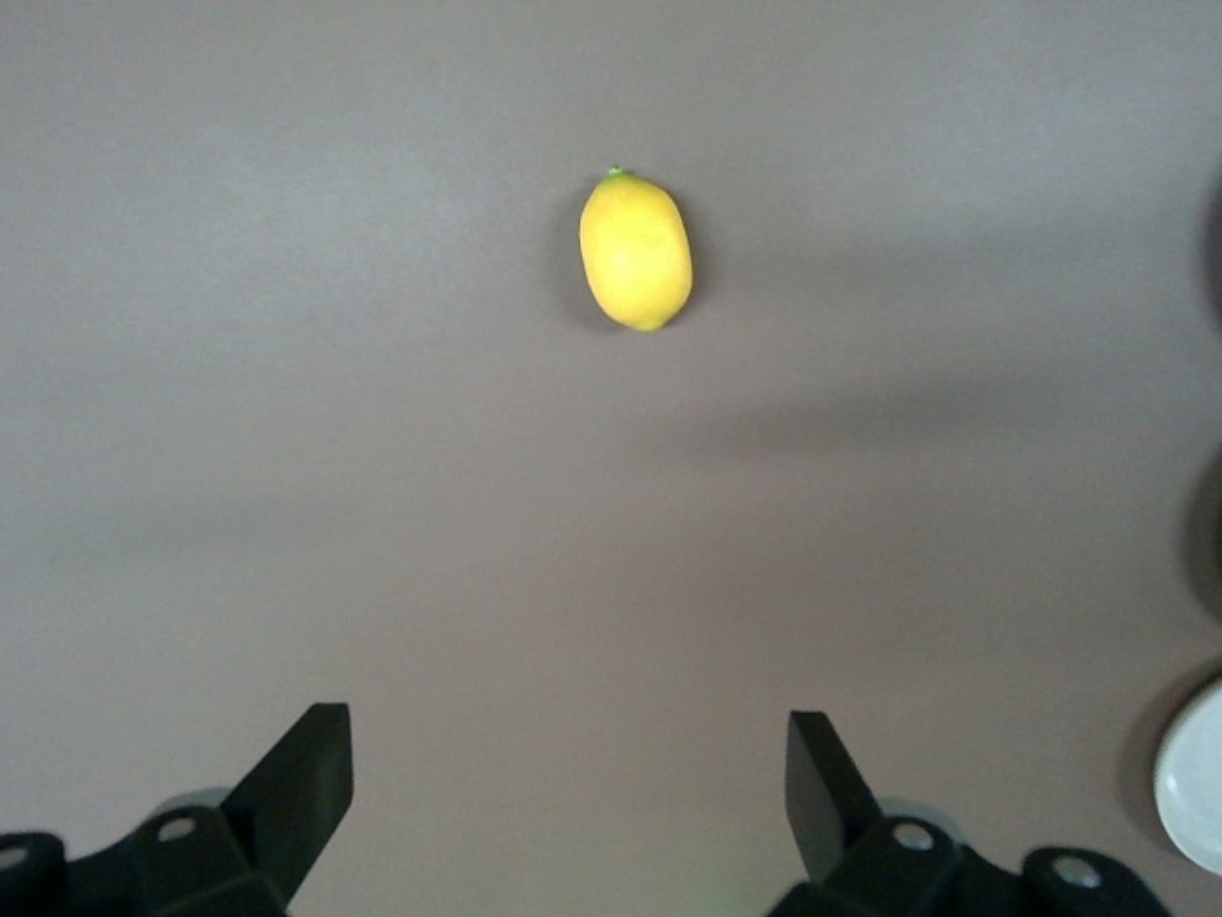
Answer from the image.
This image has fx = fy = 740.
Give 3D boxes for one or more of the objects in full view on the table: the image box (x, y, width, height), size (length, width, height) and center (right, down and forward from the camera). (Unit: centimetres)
yellow lemon: [580, 166, 113, 166]; [8.5, 5.9, 5.2]; [1.5, -12.1, 43.4] cm

